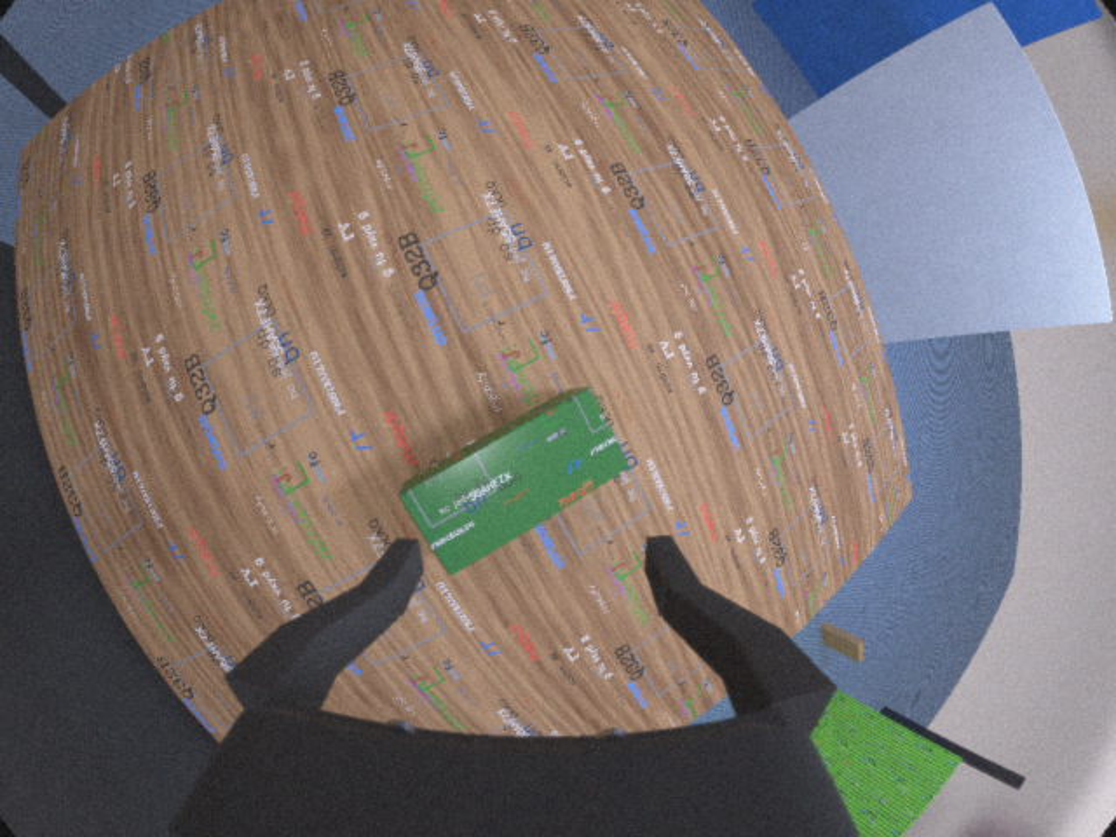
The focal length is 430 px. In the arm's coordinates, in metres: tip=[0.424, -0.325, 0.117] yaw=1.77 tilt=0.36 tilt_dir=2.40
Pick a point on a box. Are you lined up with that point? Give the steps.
Box: at (513, 478)
Spot straight below the gripper: (486, 492)
Gap right in the picture ≈ 0.016 m
Gap up in the picture ≈ 0.008 m
Picture right, in the arm's axes = (cos(yaw), sin(yaw)) = (cos(1.77), sin(1.77)) = (-0.198, 0.980)
Picture up, in the arm's axes = (-sin(yaw), cos(yaw)) = (-0.980, -0.198)
Move = gap right × picture right + gap up × picture up = 0.016 × (-0.198, 0.980) + 0.008 × (-0.980, -0.198) = (-0.011, 0.014) m
New position = tip + move = (0.424, -0.325) + (-0.011, 0.014) = (0.413, -0.311) m
Distance to move = √((-0.011)² + 0.014²) = 0.018 m
Lined up (within 0.02 m)? 0.018 < 0.02, so yes
